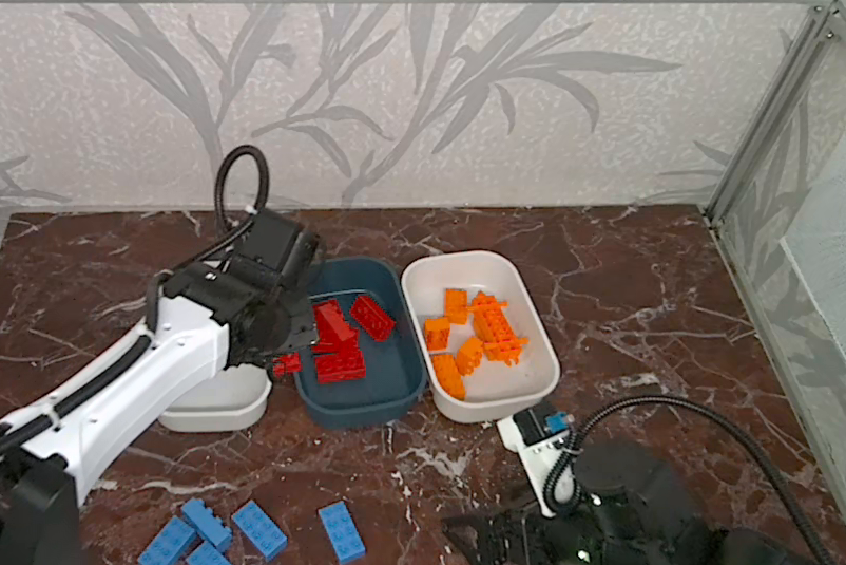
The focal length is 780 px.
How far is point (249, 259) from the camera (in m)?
0.69
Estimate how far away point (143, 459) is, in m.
0.96
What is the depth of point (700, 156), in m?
1.20
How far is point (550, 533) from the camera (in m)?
0.66
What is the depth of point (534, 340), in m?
1.02
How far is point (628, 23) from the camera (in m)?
1.03
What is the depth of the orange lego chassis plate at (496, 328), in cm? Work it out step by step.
Actual size ≈ 11.2 cm
Edge pixels: (476, 291), (515, 364)
Size in the image = √((515 - 476)² + (364 - 291)²) = 83 px
Depth = focal length · actual size / size in the image = 780 · 11.2 / 83 = 105.3 cm
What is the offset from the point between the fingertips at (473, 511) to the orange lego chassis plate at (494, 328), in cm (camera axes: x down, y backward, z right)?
-16.0, -27.9, 8.4
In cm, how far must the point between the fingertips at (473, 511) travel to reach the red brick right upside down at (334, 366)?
31.4
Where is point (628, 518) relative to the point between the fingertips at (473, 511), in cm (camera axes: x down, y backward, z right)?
-5.1, 18.6, 7.7
